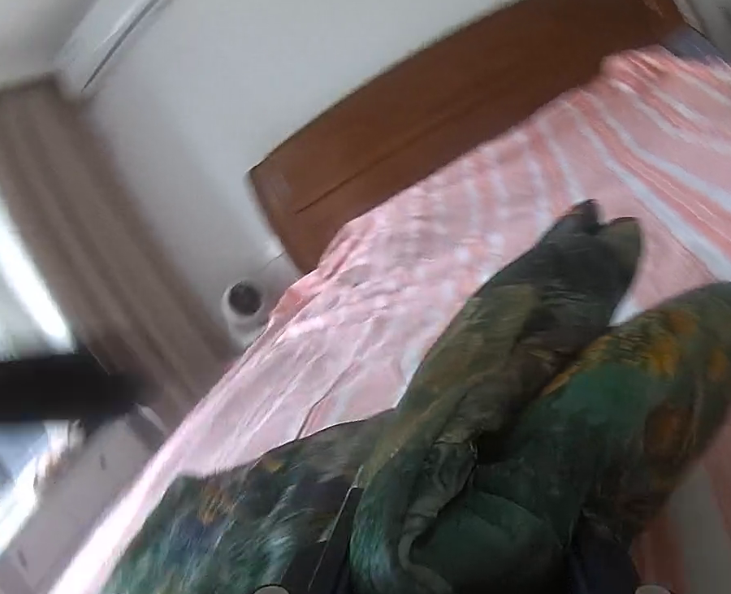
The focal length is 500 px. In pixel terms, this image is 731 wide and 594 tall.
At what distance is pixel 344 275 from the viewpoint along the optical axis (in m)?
1.530

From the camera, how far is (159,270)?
259.2 cm

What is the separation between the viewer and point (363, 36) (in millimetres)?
1904

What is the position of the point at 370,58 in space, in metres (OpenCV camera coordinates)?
(-0.013, -0.993, 1.932)

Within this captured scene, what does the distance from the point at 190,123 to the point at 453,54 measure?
1329mm

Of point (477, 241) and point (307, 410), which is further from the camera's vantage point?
point (477, 241)

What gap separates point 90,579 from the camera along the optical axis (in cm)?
56.7

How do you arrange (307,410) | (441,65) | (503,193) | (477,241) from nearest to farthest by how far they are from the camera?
(307,410), (477,241), (503,193), (441,65)

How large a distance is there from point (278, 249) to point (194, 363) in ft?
2.449

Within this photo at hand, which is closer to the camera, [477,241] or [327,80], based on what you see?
[477,241]

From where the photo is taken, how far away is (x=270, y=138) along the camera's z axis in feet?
7.266

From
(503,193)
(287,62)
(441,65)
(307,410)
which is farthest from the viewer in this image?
(287,62)

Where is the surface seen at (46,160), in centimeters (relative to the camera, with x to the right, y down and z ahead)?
(-169.5, -77.1, 220.5)

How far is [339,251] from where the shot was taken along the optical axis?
195.0cm

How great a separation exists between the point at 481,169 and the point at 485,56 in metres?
0.508

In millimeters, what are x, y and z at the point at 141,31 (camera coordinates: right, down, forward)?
(-1219, -1422, 2207)

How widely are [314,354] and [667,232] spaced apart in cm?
67.0

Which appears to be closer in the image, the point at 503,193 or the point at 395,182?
the point at 503,193

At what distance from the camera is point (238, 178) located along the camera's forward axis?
234.7 centimetres

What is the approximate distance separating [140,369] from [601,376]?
247.9cm

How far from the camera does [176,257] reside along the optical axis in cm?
266.0

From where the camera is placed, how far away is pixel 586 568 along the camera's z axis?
0.073 m

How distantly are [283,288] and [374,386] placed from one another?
1.831 meters
